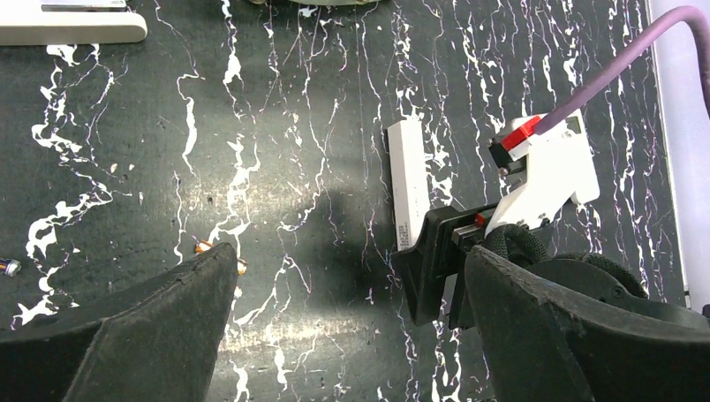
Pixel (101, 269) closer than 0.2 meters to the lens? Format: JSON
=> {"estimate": false}
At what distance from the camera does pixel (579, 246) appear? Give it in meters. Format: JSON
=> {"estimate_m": 0.521}
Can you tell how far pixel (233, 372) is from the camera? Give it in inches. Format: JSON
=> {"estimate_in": 12.1}
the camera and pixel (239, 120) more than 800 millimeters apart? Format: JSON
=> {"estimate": false}
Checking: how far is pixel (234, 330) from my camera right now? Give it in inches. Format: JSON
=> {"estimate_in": 12.3}
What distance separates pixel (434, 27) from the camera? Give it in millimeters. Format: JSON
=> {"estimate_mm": 448}
